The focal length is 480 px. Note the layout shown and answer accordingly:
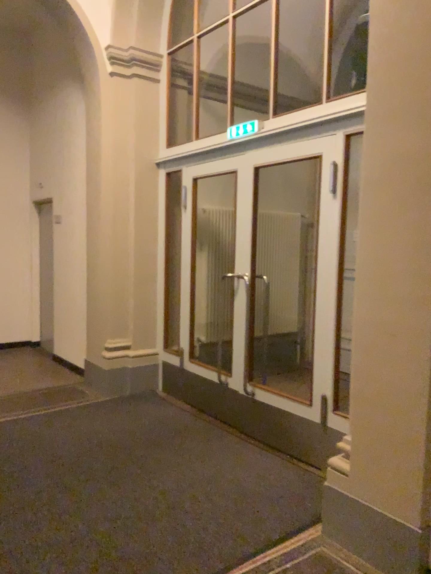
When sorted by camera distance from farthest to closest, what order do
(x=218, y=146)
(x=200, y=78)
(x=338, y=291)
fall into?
(x=200, y=78) > (x=218, y=146) > (x=338, y=291)

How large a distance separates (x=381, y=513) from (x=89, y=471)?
1.80 m

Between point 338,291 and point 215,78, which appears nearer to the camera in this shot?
point 338,291

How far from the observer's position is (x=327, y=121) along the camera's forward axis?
309 centimetres

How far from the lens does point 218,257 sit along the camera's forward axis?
4.24m

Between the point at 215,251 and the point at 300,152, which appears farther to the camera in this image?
the point at 215,251

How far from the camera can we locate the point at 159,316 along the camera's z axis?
4.78 metres

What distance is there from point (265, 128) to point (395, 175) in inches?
62.3

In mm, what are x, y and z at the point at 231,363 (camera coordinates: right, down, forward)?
(134, 669, 3896)

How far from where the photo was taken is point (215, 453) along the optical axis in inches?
134

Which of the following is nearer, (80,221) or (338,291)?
(338,291)

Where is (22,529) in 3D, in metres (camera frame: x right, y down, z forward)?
(-0.97, 1.26, 2.44)

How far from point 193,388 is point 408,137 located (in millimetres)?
3009

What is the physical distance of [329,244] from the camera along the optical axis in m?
3.05

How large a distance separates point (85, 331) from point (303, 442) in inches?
99.6

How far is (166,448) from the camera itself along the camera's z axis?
3451 mm

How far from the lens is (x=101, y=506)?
2.66m

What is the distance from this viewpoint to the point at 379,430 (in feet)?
7.19

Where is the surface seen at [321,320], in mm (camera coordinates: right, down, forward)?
(686, 258, 3104)

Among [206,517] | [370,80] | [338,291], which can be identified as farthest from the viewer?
[338,291]

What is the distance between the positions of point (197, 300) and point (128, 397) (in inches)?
45.0

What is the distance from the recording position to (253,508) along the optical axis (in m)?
2.68

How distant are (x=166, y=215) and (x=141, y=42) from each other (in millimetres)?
1629
